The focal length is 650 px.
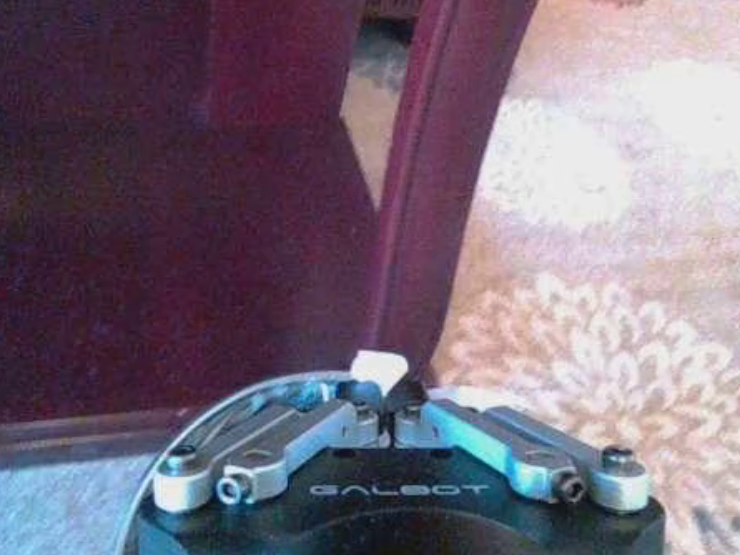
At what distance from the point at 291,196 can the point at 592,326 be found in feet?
1.372

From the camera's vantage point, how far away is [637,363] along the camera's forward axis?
0.826 meters

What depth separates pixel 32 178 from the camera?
0.728 m

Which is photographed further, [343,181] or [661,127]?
[661,127]

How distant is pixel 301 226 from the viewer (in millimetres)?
772

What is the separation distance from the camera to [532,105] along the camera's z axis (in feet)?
3.840

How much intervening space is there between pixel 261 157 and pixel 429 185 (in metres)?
0.378

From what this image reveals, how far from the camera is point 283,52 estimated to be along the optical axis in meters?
0.787

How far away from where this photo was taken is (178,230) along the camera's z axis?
73.0cm

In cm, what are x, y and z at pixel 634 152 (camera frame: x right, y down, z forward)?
(46.1, -22.0, 114.0)

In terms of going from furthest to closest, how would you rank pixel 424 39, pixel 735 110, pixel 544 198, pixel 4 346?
1. pixel 735 110
2. pixel 544 198
3. pixel 4 346
4. pixel 424 39

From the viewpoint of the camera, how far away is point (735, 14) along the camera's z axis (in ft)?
5.541

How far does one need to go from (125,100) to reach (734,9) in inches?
65.07

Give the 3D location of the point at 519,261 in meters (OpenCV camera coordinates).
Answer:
(0.204, -0.022, 0.897)

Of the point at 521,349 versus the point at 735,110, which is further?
the point at 735,110

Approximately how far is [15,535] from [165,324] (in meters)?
0.224

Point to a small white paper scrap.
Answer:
(383, 371)

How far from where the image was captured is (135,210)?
73.5cm
